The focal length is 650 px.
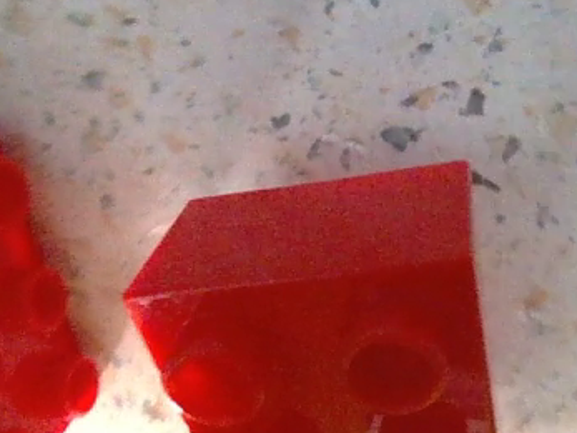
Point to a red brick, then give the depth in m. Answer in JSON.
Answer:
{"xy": [335, 358], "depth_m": 0.064}

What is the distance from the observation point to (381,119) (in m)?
0.080

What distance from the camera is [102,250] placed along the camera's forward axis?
0.098 meters

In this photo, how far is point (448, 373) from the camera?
0.061 m

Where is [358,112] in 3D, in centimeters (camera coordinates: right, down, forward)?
(0.9, -1.2, 8.0)

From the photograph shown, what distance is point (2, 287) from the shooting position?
0.089m

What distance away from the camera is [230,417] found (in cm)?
6.7

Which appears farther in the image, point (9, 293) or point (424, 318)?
point (9, 293)

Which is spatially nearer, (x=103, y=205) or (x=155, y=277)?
(x=155, y=277)

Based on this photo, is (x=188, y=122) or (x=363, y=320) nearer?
(x=363, y=320)

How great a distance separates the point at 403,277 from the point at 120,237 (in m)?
0.051

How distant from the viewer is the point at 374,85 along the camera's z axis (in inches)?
3.07

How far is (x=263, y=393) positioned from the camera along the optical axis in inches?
2.60

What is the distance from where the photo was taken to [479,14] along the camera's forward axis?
71 millimetres

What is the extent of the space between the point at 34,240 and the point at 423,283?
61mm

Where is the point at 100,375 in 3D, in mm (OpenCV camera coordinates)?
(-31, 26, 111)

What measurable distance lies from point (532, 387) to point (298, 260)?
2.00 inches

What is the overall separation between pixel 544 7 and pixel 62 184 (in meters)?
0.066
